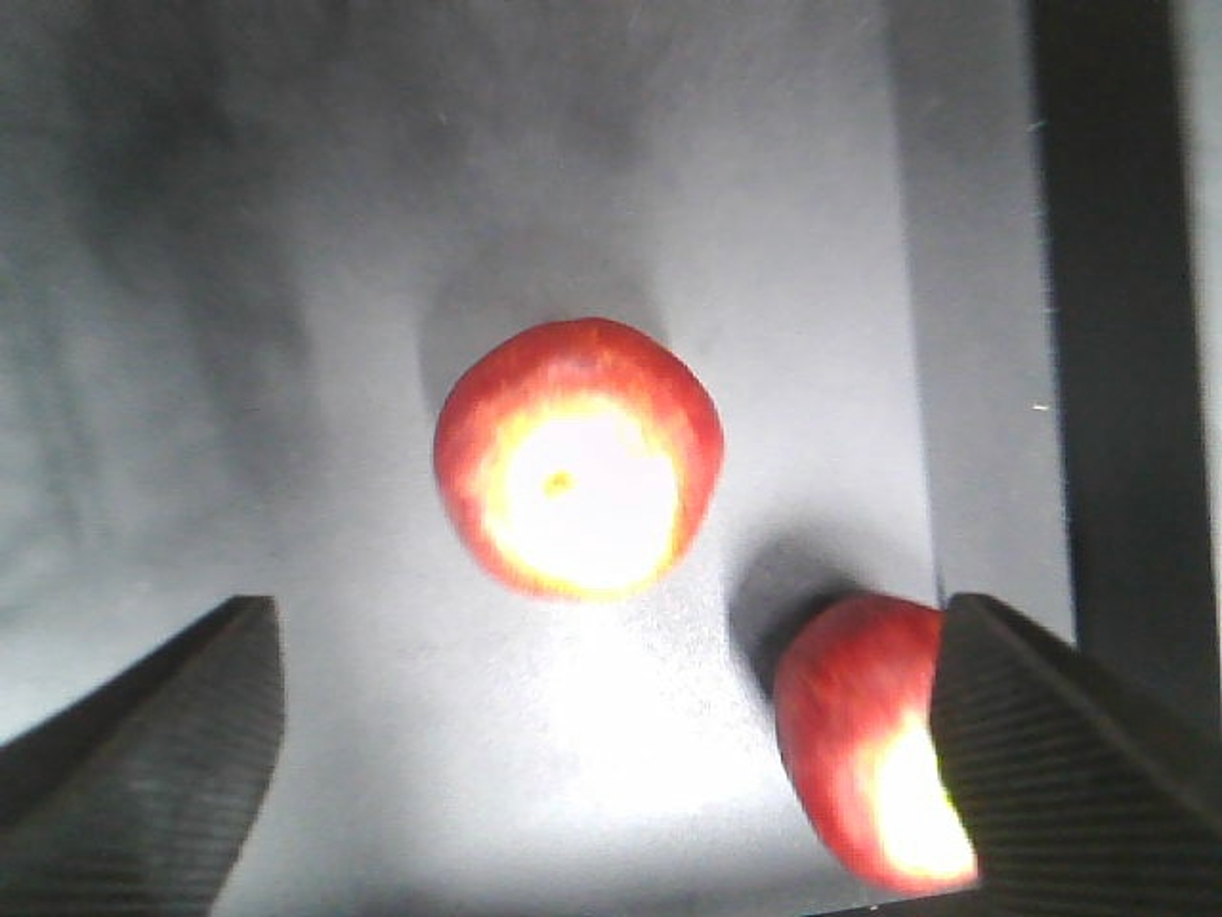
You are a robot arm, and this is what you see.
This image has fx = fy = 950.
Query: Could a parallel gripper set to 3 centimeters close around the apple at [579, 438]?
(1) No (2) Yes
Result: (1)
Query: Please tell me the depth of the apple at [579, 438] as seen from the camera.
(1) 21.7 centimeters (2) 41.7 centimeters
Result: (1)
